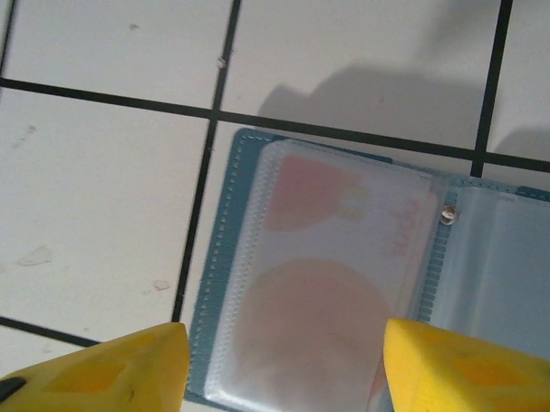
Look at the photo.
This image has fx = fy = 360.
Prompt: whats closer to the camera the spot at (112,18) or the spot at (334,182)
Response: the spot at (334,182)

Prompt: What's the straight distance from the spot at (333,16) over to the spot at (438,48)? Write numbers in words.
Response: four centimetres

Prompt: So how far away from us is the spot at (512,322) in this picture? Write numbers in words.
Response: twelve centimetres

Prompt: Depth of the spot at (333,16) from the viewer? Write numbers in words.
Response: fourteen centimetres

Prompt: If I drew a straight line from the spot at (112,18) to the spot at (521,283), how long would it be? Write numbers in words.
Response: nineteen centimetres

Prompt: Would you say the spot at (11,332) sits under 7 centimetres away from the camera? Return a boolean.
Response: false

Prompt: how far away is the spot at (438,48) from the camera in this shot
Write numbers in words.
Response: thirteen centimetres

